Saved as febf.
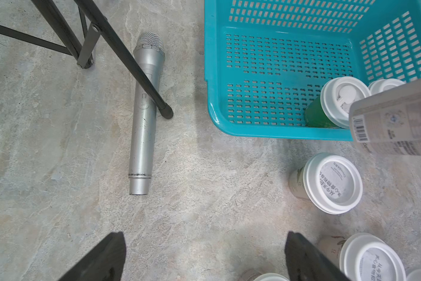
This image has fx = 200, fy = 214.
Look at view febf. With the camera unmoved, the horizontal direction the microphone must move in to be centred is right.
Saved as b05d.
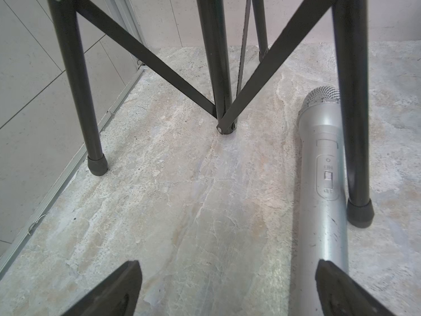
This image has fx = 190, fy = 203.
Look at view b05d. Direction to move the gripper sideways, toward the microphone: right.
